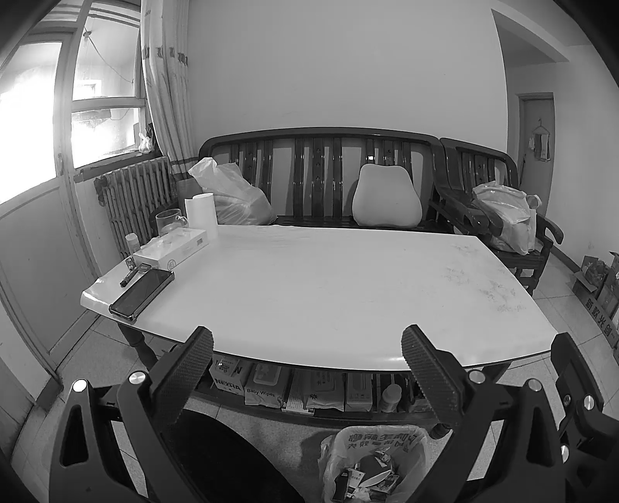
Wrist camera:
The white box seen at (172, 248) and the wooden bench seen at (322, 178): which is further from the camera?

the wooden bench

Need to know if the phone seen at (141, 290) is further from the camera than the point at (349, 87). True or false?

false

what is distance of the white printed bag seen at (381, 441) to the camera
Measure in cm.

45.1 cm

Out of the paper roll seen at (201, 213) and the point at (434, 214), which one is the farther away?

the point at (434, 214)

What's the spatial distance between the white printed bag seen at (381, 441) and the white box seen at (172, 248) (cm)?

71.5 cm

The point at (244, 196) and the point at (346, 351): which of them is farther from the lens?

the point at (244, 196)

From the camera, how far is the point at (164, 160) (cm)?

119.9 cm

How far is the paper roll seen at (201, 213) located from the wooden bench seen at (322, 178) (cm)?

98.1 cm

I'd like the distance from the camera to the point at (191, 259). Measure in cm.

54.7 cm

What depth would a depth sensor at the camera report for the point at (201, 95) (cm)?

129.7 cm

